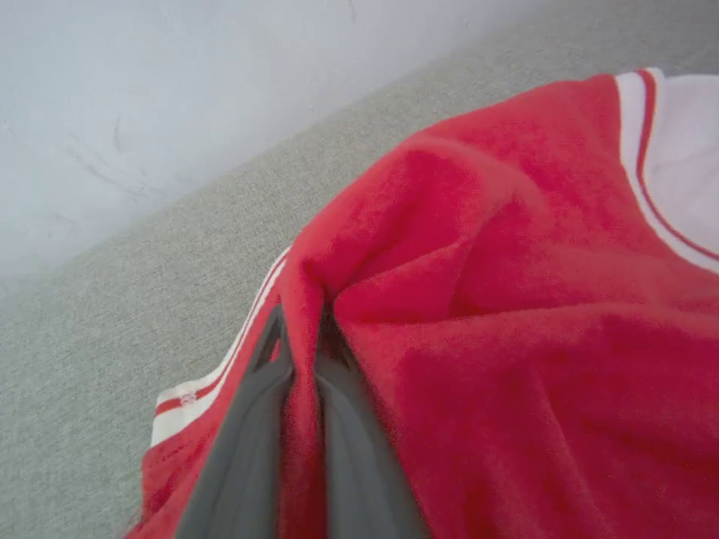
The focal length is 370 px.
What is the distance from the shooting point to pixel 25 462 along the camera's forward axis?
0.485 feet

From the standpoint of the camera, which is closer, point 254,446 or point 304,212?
point 254,446

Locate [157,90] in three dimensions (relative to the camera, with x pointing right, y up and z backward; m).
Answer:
(-0.163, 0.145, -0.279)

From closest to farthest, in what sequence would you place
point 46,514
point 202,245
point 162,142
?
point 46,514, point 202,245, point 162,142

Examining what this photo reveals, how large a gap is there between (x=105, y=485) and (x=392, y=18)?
14.97 inches

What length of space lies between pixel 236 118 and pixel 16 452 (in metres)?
0.289

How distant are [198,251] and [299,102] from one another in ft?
0.674

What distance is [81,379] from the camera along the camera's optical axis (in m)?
0.168

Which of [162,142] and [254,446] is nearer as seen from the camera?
[254,446]

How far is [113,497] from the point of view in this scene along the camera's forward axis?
0.433 ft

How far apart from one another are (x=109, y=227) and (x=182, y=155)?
113 millimetres

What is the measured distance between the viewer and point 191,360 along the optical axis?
16.1 cm

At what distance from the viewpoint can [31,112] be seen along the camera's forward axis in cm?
24.8

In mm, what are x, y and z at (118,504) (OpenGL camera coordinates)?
(-91, -89, -130)

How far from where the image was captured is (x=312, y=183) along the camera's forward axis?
0.716 feet

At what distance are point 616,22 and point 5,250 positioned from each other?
0.543 m

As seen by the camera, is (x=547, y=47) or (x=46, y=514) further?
(x=547, y=47)

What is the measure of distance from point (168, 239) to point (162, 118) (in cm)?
14.4

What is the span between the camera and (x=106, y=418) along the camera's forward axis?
0.152m

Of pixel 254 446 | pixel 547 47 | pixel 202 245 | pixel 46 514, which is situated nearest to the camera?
pixel 254 446

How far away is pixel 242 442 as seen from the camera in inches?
2.37

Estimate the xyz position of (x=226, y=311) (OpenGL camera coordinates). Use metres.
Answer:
(-0.064, -0.021, -0.173)

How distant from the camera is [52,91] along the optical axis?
0.245 m
